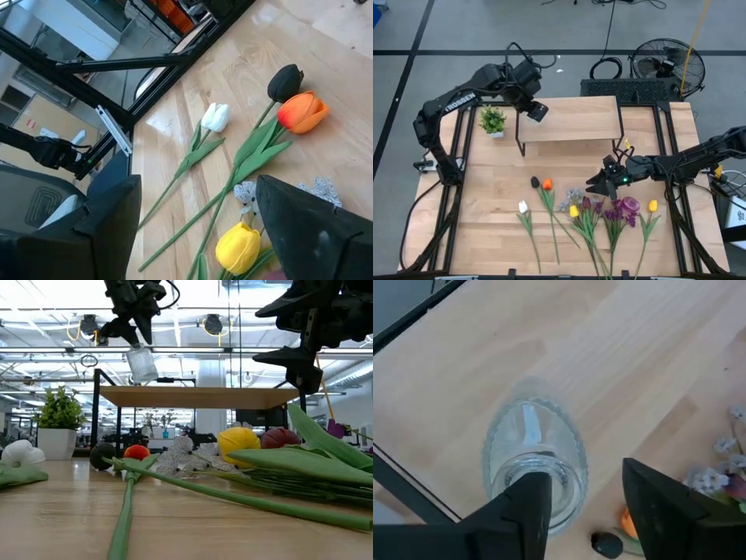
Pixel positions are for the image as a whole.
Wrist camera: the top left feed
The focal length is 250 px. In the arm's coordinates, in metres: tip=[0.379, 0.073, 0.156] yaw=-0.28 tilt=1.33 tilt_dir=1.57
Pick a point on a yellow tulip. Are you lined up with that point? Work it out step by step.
Yellow tulip: at (238, 247)
Going straight down, the gripper lands at: (356, 278)
Error right in the picture ≈ -0.064 m
Error up in the picture ≈ 0.031 m
Picture right, in the arm's axes = (cos(yaw), sin(yaw)) = (cos(-0.28), sin(-0.28)) = (0.961, -0.276)
Picture up, in the arm's axes = (-sin(yaw), cos(yaw)) = (0.276, 0.961)
Move = error right * picture right + error up * picture up = -0.064 * (0.961, -0.276) + 0.031 * (0.276, 0.961) = (-0.053, 0.047) m
New position = tip + move = (0.379, 0.073) + (-0.053, 0.047) = (0.326, 0.120) m
Length of the move = sqrt((-0.053)^2 + 0.047^2) = 0.071 m
Lined up (within 0.02 m)? 0.071 >= 0.02, so no
